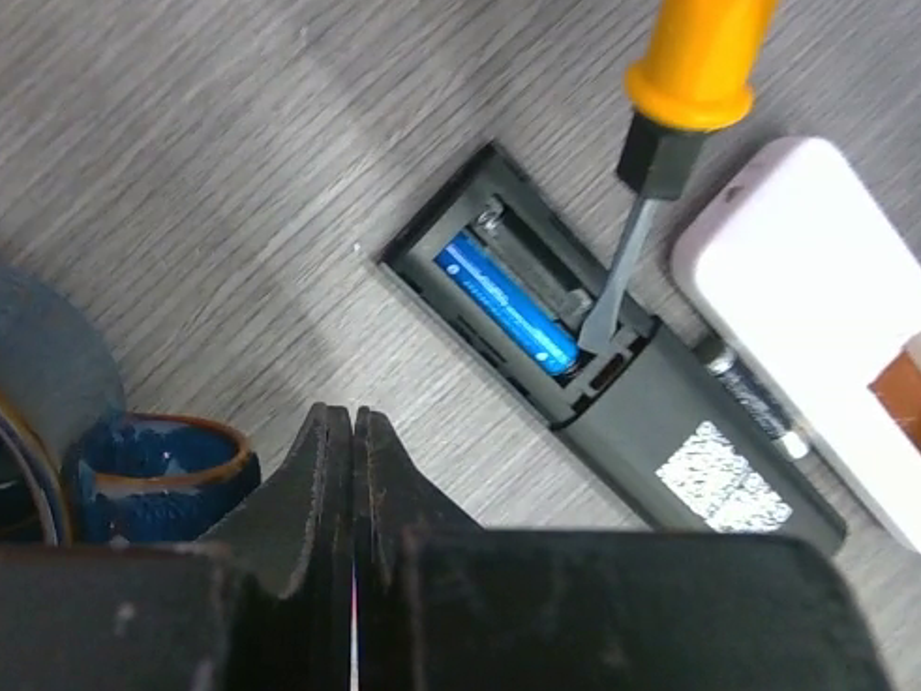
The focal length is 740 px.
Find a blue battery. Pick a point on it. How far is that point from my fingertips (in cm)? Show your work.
Where the fingertips would meet: pixel (350, 425), depth ≈ 14.9 cm
Blue battery: pixel (535, 331), depth ≈ 17.4 cm
Forward = object depth - fingertip depth = 17.4 - 14.9 = 2.5 cm
Right of the fingertips ≈ 4.3 cm
Down from the fingertips ≈ -1.9 cm
Total distance = √(forward² + right² + down²) = √(2.5² + 4.3² + (-1.9)²) = 5.3 cm
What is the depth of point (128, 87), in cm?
15.6
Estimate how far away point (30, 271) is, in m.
0.159
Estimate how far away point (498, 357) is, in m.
0.176
